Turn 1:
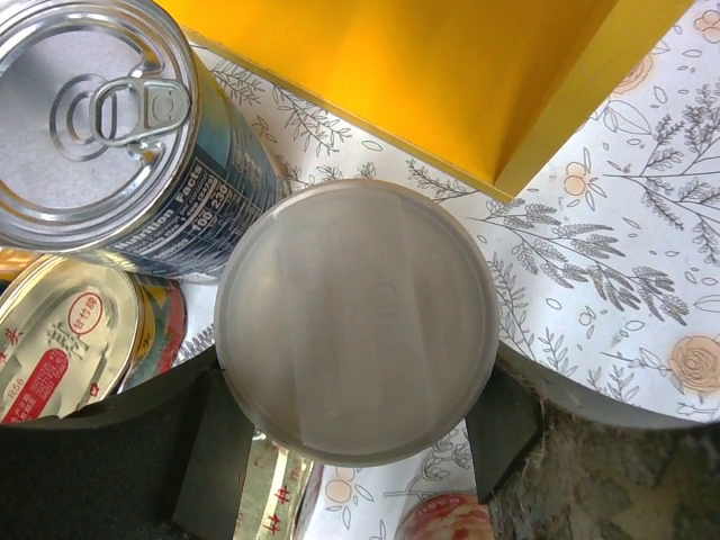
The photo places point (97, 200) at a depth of 5.0 inches.
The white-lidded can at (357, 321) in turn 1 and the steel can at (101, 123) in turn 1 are 3.9 inches apart.
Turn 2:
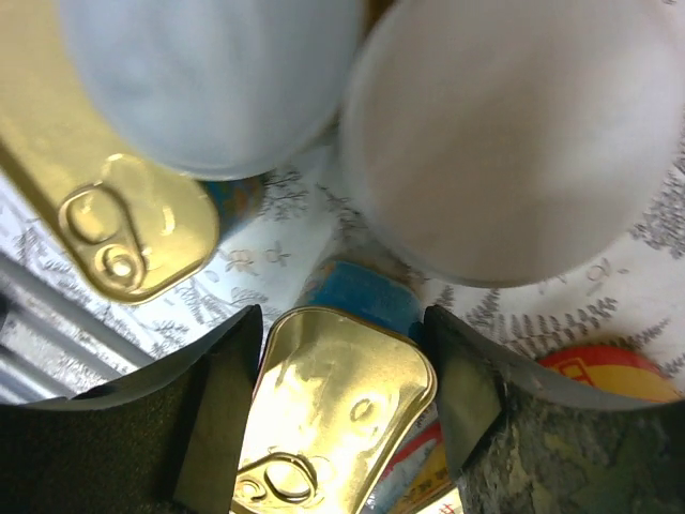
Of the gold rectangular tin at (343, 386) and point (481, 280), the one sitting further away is the gold rectangular tin at (343, 386).
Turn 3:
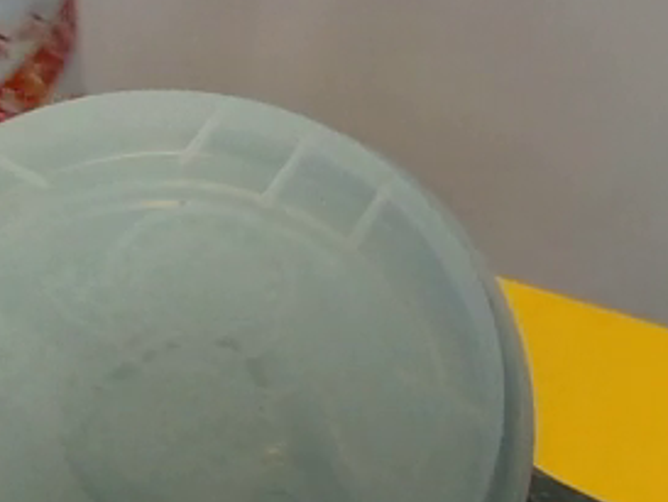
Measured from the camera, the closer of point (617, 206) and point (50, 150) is point (50, 150).
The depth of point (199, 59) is 22.8 inches.
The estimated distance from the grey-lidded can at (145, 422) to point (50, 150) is 1.2 inches.
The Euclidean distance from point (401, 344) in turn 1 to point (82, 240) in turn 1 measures 3.8 inches.
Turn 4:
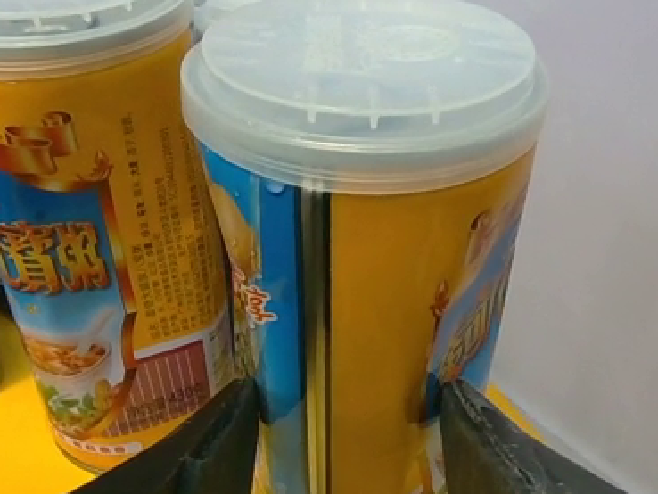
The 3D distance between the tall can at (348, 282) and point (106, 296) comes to 3.4 inches.
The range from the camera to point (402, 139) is 4.1 inches.
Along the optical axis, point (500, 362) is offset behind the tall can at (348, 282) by 23.1 inches.
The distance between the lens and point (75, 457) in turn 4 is 8.6 inches.
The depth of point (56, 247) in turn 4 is 6.6 inches.
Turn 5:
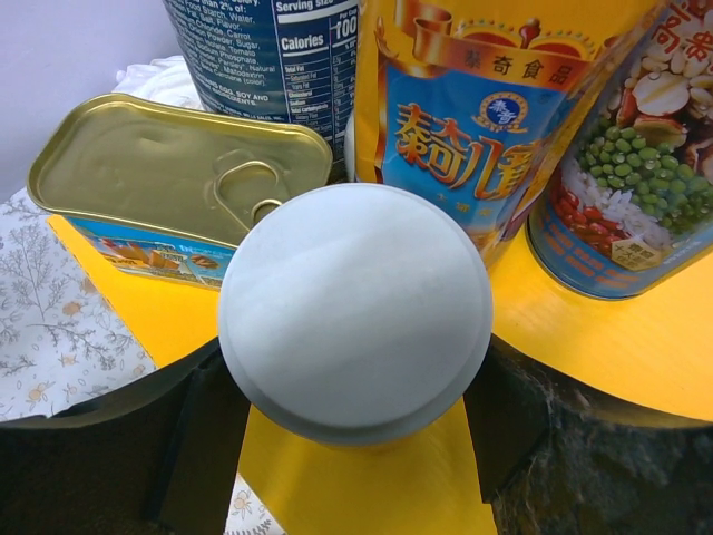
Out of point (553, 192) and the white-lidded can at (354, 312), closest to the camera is the white-lidded can at (354, 312).
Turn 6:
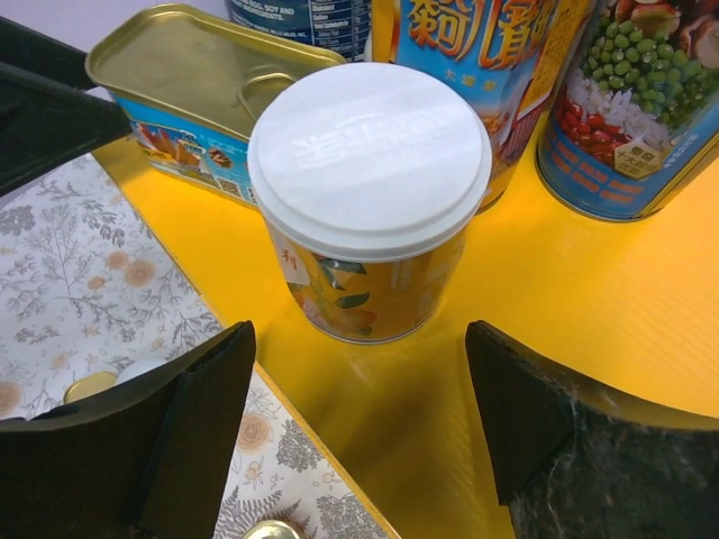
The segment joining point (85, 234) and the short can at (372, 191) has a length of 24.8 inches.
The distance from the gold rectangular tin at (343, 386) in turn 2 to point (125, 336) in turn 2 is 5.1 inches.
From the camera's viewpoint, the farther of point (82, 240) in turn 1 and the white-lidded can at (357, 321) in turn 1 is point (82, 240) in turn 1.
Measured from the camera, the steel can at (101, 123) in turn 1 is 5.1 inches away.
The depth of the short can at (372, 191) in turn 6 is 4.3 inches.
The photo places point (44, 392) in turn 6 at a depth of 19.7 inches.
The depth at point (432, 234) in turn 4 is 4.6 inches.
